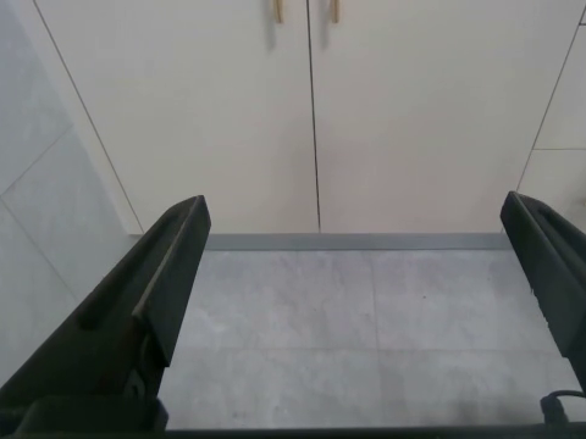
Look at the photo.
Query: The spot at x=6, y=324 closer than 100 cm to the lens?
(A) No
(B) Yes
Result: B
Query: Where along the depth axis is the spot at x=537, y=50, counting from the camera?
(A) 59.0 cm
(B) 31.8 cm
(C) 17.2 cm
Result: A
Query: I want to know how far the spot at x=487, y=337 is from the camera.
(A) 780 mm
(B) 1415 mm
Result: A
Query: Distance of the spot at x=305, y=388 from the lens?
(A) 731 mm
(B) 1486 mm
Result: A
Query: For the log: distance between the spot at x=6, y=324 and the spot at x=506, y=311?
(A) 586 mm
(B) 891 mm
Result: B
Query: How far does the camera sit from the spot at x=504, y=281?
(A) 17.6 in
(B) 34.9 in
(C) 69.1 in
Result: B
